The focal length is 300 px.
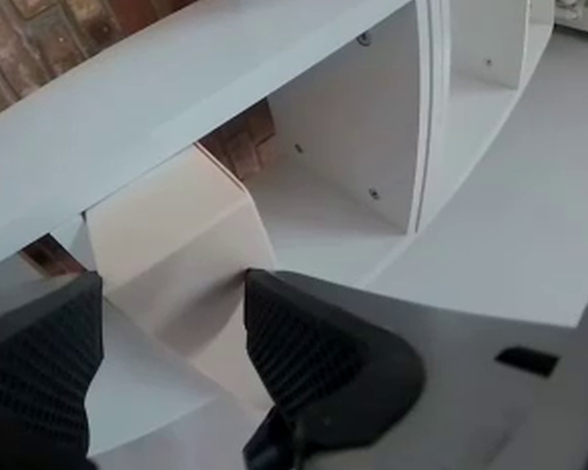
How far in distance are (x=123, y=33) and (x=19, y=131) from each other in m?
0.231

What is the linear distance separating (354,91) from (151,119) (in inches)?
8.17

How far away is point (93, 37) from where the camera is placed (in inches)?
9.89

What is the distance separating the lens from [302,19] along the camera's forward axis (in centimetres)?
13.9

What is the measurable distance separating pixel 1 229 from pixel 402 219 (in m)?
0.346

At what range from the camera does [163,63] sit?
14.7 centimetres

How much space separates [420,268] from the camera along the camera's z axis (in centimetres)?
36.2

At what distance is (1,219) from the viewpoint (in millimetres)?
85

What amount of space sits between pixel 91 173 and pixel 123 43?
0.216m

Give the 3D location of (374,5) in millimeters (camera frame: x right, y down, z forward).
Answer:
(52, -115, 138)

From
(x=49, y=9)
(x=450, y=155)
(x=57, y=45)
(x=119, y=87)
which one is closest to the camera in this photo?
(x=119, y=87)

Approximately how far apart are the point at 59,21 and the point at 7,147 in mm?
227

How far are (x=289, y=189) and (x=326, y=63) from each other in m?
0.194

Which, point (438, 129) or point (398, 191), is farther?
point (398, 191)

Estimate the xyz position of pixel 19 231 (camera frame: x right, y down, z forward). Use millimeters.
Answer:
(-101, 7, 87)

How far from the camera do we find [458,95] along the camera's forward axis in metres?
0.455

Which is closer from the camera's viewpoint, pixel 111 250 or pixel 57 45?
pixel 111 250

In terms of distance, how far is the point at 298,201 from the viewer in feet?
1.334

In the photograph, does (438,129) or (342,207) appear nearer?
(438,129)

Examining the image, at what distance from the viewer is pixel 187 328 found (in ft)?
0.395

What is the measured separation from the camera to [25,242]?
0.298ft

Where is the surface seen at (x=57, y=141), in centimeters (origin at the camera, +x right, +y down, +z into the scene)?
(-11.6, -4.1, 11.5)

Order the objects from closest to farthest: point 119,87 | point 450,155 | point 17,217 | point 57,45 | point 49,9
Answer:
1. point 17,217
2. point 119,87
3. point 49,9
4. point 57,45
5. point 450,155
